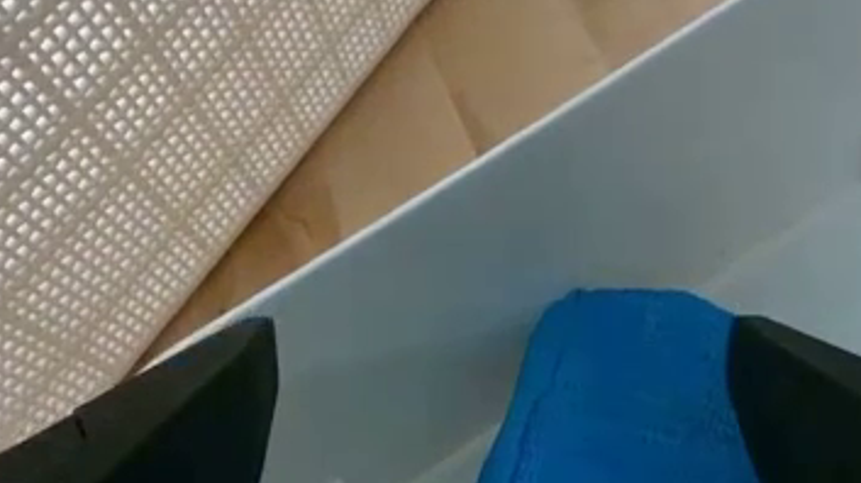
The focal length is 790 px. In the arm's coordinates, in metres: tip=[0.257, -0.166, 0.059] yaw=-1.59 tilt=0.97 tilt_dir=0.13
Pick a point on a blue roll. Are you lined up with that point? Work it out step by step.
Blue roll: pixel (625, 457)
Where the gripper would land if lowered vertically: (536, 424)
Gap right in the picture ≈ 0.014 m
Gap up in the picture ≈ -0.008 m
Picture right, in the arm's axes = (cos(yaw), sin(yaw)) = (cos(-1.59), sin(-1.59)) = (-0.019, -1.000)
Picture up, in the arm's axes = (-sin(yaw), cos(yaw)) = (1.000, -0.019)
Move = gap right * picture right + gap up * picture up = 0.014 * (-0.019, -1.000) + (-0.008) * (1.000, -0.019) = (-0.008, -0.014) m
Goal = tip + move = (0.257, -0.166) + (-0.008, -0.014) = (0.249, -0.180) m
Distance to move = sqrt((-0.008)^2 + (-0.014)^2) = 0.016 m
Lined up (within 0.02 m)? 0.016 < 0.02, so yes
